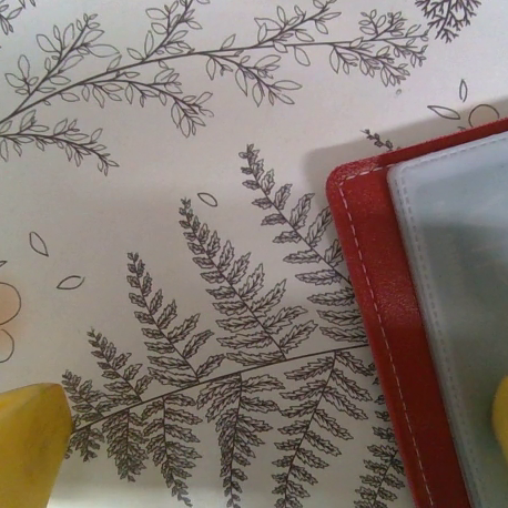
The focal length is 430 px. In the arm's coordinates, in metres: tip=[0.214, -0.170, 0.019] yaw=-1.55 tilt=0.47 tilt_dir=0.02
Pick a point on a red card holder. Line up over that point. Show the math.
Red card holder: at (357, 186)
Spot straight below the gripper: (282, 387)
Offset right in the picture ~ 0.017 m
Offset up in the picture ~ 0.047 m
Picture right, in the arm's axes = (cos(yaw), sin(yaw)) = (cos(-1.55), sin(-1.55)) = (0.021, -1.000)
Picture up, in the arm's axes = (-sin(yaw), cos(yaw)) = (1.000, 0.021)
Move = offset right * picture right + offset up * picture up = 0.017 * (0.021, -1.000) + 0.047 * (1.000, 0.021) = (0.047, -0.016) m
New position = tip + move = (0.214, -0.170) + (0.047, -0.016) = (0.261, -0.186) m
Length of the move = sqrt(0.047**2 + (-0.016)**2) = 0.050 m
Lined up before the move (within 0.02 m)? 0.050 >= 0.02, so no
